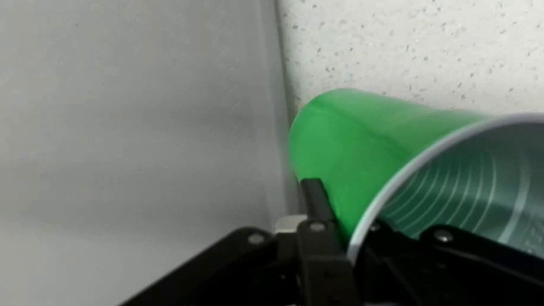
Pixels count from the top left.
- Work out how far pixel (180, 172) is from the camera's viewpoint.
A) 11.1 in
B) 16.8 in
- A)
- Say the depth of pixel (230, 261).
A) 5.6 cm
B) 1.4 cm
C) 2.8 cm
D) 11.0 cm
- D)
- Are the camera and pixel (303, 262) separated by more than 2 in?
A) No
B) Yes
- B)
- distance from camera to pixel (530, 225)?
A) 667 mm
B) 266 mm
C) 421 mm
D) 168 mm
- D)
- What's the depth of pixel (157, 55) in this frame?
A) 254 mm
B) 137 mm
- A)
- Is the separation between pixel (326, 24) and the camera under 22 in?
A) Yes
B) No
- A)
